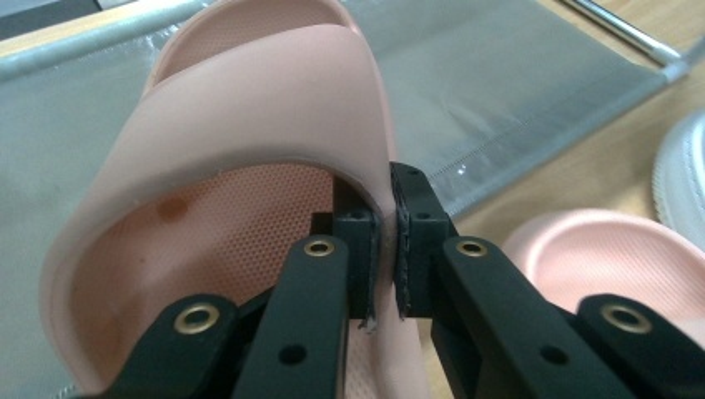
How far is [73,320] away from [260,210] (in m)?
0.07

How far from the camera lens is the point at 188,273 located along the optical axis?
13.5 cm

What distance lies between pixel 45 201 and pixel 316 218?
19.1 cm

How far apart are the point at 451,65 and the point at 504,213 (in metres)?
0.12

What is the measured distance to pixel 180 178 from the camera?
86 millimetres

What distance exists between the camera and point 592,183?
0.702 feet

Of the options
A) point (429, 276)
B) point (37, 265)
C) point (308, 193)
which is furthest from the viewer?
point (37, 265)

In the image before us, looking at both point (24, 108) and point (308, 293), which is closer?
point (308, 293)

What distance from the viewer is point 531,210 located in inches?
8.05

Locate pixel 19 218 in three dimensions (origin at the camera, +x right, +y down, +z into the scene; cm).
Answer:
(-18.0, 1.0, 19.4)

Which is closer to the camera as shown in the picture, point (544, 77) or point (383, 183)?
point (383, 183)

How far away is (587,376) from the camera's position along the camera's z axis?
0.153 feet

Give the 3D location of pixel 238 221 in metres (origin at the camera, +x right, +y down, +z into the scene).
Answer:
(-0.046, 0.009, 0.145)

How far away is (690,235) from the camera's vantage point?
18.1 centimetres

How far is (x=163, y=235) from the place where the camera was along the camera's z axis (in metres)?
0.13

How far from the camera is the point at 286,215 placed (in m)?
0.14

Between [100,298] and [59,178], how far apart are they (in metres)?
0.15
